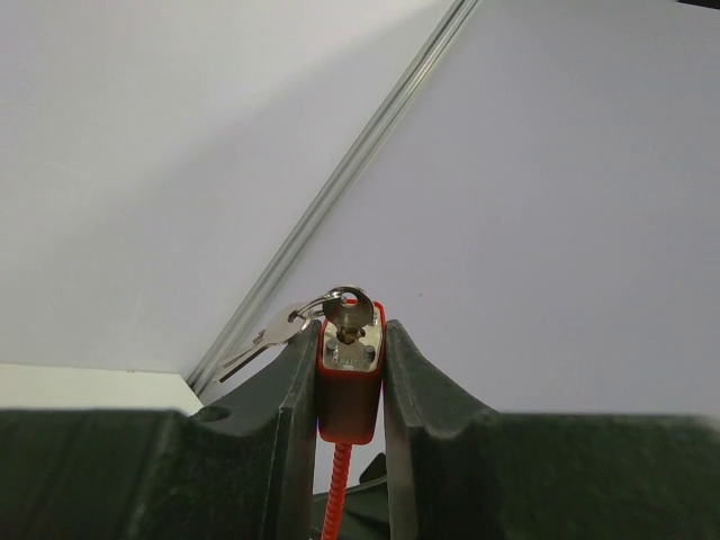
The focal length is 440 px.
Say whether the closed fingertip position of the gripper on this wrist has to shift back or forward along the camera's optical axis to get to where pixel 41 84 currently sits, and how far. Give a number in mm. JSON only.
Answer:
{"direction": "forward", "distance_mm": 273}

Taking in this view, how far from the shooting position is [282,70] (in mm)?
602

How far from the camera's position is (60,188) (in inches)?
19.11

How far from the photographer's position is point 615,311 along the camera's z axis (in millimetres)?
562

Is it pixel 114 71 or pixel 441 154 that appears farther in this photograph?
pixel 441 154

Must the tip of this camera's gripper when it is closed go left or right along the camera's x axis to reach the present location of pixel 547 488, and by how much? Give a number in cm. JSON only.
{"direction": "right", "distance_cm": 1.7}

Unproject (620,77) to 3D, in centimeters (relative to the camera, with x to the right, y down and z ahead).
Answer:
(37.5, -28.9, 62.9)

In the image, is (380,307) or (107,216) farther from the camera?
(107,216)

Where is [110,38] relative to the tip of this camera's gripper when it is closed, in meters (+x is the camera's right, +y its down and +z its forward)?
(-0.253, -0.260, 0.291)

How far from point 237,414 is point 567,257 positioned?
24.15 inches

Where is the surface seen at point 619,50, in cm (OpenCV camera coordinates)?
(38.0, -33.3, 63.9)

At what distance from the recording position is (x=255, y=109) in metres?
0.606

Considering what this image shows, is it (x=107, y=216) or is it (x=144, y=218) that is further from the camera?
(x=144, y=218)

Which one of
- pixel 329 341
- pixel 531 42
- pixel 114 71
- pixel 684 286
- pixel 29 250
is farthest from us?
pixel 531 42

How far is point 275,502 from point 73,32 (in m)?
0.515

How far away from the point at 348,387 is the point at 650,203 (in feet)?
1.989

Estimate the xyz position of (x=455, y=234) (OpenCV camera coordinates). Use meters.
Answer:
(0.145, -0.064, 0.688)

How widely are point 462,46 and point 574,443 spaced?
0.856 m

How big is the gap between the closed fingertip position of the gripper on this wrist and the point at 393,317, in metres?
0.559

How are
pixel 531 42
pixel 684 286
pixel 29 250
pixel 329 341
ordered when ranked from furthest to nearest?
1. pixel 531 42
2. pixel 684 286
3. pixel 29 250
4. pixel 329 341

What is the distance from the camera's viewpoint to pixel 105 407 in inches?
23.25

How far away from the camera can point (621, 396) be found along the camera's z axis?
1.772ft

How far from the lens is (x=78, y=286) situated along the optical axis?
1.857ft

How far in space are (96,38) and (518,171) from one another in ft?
1.837

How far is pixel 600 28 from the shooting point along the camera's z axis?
2.167 feet

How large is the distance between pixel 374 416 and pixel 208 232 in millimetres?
601

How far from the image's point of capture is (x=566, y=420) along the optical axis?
0.113 feet
